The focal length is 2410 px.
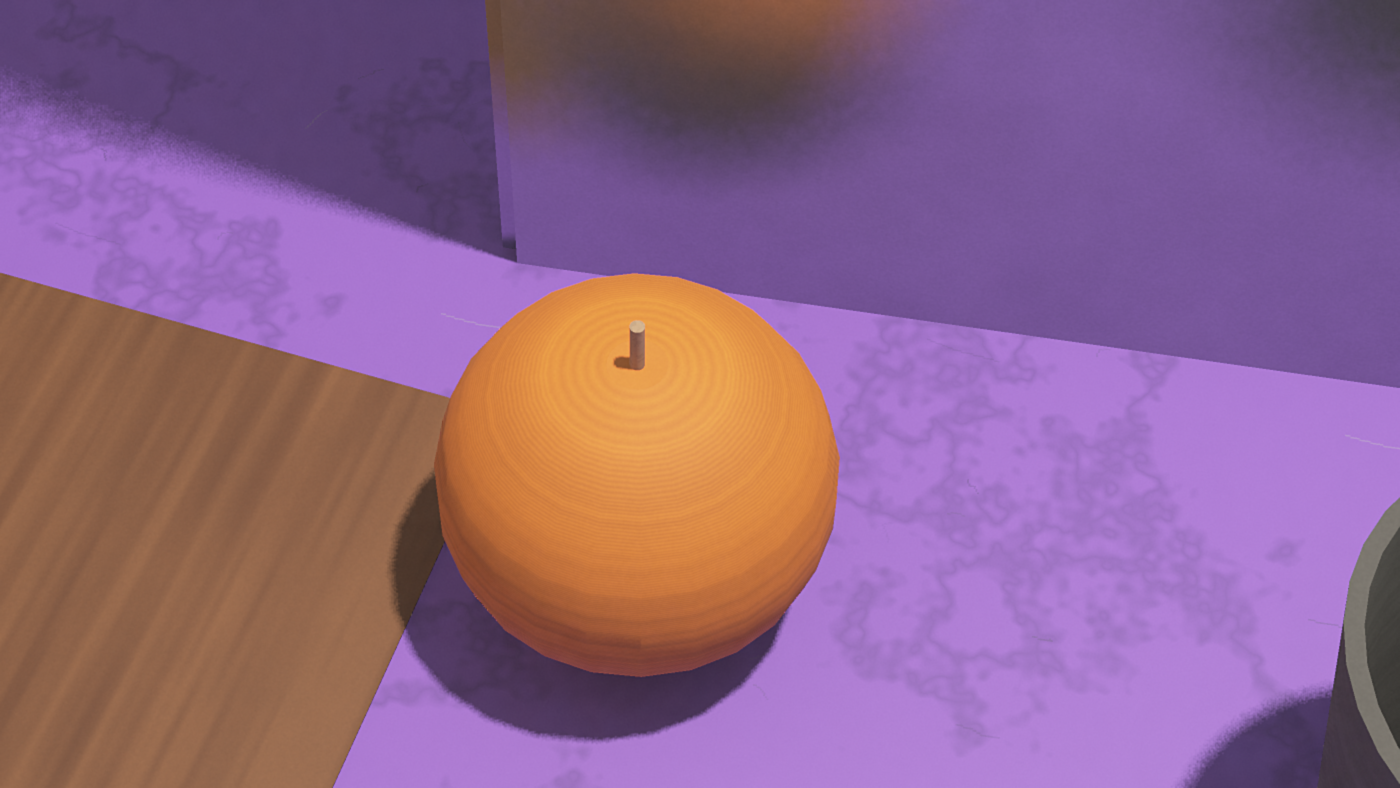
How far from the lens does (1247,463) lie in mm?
461

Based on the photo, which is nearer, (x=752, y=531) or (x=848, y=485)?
(x=752, y=531)

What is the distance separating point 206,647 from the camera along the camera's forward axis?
1.418 feet

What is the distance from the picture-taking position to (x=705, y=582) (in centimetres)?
38.9

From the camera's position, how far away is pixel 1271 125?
420 mm

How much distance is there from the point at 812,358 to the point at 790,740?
8.4cm

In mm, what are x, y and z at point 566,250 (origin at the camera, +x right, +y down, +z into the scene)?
(-27, -29, 480)

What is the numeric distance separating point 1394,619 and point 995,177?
11.2 centimetres

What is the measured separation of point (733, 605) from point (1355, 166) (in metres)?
0.136

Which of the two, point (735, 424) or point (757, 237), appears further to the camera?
point (757, 237)

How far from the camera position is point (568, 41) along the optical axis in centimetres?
43.2

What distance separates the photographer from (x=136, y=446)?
18.01 inches

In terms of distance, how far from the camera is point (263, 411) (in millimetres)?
463

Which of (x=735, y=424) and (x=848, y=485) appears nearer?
(x=735, y=424)

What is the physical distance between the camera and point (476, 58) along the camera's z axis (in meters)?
0.519

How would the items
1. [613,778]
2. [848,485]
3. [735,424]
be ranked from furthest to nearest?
1. [848,485]
2. [613,778]
3. [735,424]

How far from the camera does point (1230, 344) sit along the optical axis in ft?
1.542

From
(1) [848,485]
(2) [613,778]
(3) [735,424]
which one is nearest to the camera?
(3) [735,424]

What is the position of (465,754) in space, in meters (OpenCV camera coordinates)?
(-0.041, 0.063, 0.421)

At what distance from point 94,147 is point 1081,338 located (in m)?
0.207

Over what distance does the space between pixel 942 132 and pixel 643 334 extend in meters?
0.083

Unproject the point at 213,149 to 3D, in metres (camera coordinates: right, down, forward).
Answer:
(-0.101, -0.051, 0.502)

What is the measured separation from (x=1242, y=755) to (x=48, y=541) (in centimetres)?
22.0
